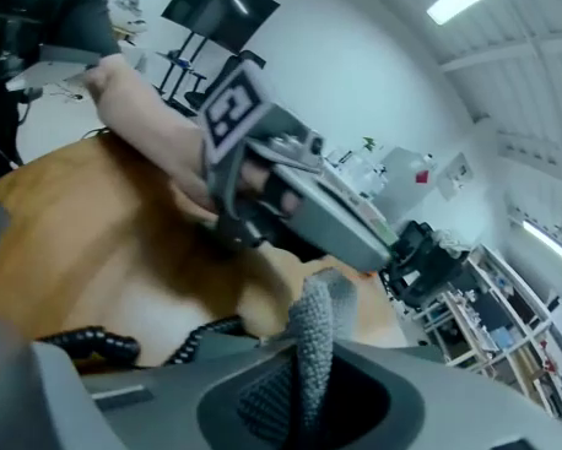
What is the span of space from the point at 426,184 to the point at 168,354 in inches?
106.29

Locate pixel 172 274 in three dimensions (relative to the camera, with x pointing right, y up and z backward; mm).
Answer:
(-95, -40, -150)

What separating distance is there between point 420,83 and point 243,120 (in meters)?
3.104

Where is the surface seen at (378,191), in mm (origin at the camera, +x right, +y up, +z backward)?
(881, 323, -1539)

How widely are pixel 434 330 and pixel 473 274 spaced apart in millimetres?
1352

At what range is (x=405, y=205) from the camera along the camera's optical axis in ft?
6.953

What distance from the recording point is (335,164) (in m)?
1.812

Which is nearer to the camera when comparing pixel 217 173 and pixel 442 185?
pixel 217 173

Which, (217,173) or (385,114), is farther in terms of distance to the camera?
(385,114)

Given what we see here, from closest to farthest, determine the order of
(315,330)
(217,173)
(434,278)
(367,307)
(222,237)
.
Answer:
(315,330), (217,173), (222,237), (367,307), (434,278)

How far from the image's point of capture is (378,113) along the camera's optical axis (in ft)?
6.785

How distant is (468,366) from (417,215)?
2588 mm

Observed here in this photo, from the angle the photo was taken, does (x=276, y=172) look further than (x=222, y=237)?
No

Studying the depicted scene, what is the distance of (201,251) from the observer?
0.609 feet

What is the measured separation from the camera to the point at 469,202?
2221mm

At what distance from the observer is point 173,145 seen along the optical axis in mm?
177

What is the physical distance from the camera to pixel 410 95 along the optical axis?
186.8 cm

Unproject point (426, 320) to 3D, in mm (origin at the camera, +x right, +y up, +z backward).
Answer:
(2669, -1777, -2499)

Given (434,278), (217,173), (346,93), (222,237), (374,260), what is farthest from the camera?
(346,93)

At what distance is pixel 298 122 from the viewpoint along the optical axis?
15.8 cm

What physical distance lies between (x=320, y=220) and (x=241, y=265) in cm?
11.6

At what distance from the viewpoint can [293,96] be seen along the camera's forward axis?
2.174m

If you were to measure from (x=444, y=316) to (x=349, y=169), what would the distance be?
3.195 meters
